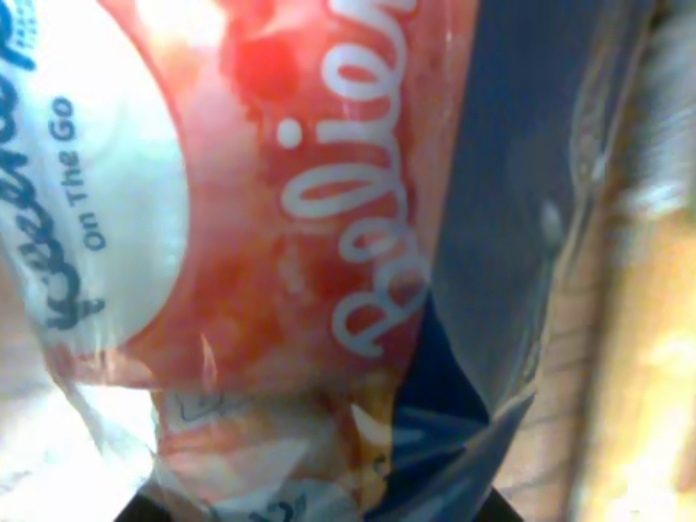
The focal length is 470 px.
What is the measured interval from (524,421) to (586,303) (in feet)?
0.147

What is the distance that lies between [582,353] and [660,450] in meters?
0.035

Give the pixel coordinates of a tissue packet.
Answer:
(225, 218)

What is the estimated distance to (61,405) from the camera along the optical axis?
0.150 meters

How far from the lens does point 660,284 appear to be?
0.398 ft

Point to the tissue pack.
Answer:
(225,261)

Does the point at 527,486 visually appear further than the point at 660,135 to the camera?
Yes

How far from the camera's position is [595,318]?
0.494 ft

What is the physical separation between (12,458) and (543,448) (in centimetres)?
18.3

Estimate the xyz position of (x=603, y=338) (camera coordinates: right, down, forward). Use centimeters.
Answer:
(8.1, 2.5, 15.3)

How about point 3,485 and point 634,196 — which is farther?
point 3,485

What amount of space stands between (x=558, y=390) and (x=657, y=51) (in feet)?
0.336

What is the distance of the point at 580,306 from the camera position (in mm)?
149

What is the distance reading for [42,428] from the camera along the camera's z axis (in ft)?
0.500

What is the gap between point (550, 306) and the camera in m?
0.148

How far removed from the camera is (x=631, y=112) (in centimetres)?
12.4

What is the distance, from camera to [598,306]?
0.490 ft

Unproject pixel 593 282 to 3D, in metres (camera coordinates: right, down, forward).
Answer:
(0.074, 0.006, 0.147)
